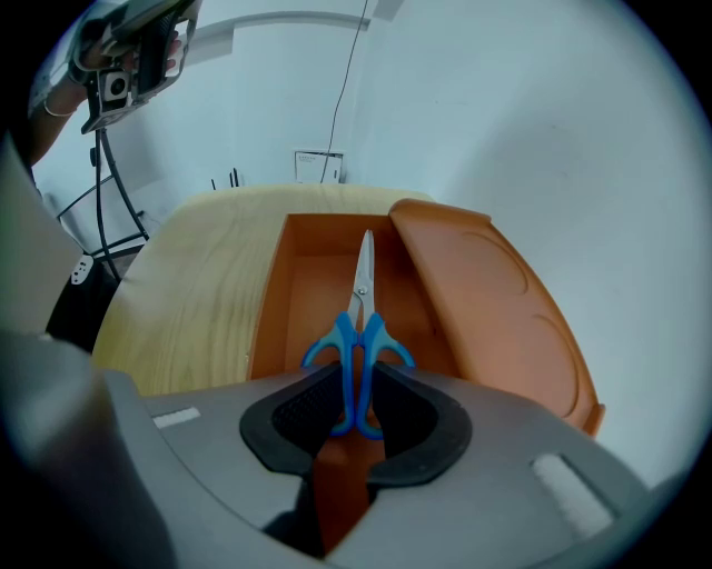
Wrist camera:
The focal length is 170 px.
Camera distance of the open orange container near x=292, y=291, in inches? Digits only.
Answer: 6.2
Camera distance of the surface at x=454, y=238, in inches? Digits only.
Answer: 5.8
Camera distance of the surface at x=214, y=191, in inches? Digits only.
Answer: 10.9
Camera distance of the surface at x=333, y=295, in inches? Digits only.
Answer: 6.4
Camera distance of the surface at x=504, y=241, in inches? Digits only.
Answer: 6.2
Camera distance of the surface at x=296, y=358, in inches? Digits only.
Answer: 4.8
